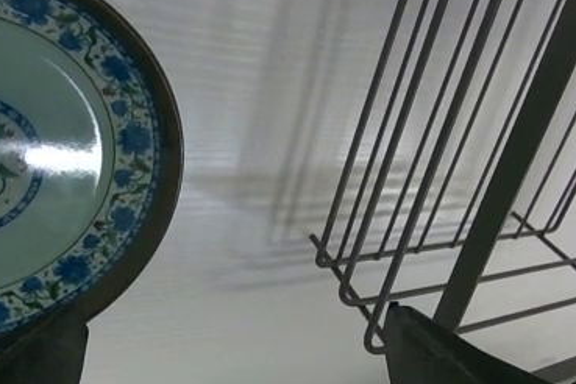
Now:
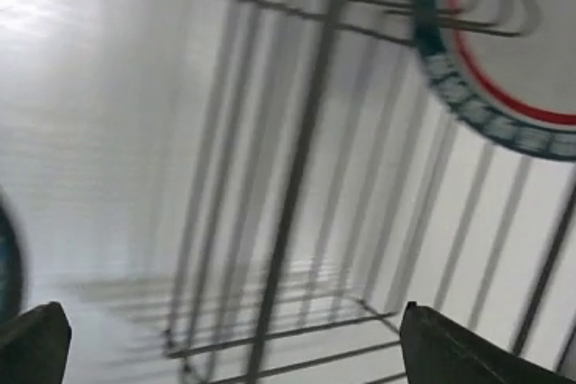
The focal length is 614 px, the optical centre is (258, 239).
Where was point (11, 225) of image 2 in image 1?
[163, 106]
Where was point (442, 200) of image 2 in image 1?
out of view
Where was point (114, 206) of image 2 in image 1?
[277, 89]
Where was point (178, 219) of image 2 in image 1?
[343, 108]
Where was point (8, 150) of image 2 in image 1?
[167, 13]
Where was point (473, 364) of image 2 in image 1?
on the gripper
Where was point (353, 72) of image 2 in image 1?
out of view
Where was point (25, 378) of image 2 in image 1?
on the gripper
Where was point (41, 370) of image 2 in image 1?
on the gripper
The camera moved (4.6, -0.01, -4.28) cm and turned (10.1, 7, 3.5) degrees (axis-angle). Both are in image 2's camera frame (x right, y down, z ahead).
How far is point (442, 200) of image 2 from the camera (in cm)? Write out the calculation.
Same point in image 1: out of view, so can't triangulate
Depth ≈ 48.9 cm
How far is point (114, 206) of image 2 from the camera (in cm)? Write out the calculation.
Same point in image 1: (277, 89)
Lens distortion: small
Without the rotation = (277, 89) rotated by (-10.1, -7, -3.5) degrees = (196, 201)
Disparity in x = 196 − 114 = 82 px
Pixels from centre = 196 − 258 = -62 px
Depth = (focal length × move right − pixels from centre × move ahead) / disparity = (614 × 4.6 − (-62) × (-4.28)) / 82 = (2824.4 − 265.36) / 82 = 2559.04 / 82 = 31.2 cm
